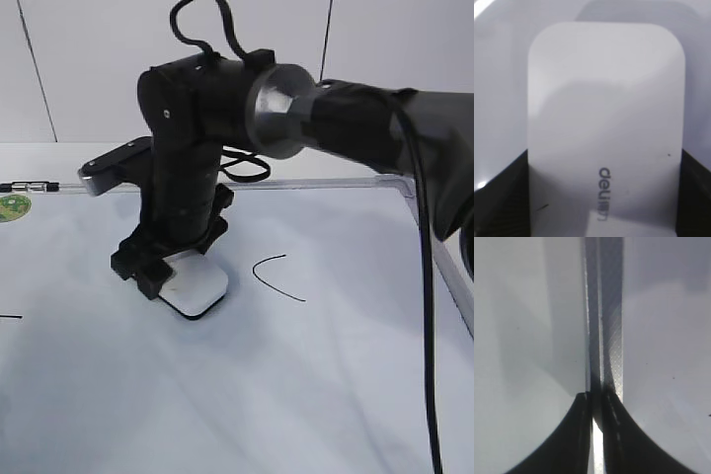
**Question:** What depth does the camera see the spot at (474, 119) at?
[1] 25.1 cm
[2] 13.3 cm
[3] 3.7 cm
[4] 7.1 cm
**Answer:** 2

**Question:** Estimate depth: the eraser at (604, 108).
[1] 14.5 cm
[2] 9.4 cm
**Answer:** 2

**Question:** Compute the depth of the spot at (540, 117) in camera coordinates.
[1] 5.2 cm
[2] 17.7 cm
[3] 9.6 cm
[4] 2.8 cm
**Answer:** 3

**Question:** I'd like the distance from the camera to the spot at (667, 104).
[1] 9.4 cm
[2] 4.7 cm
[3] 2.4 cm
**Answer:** 1

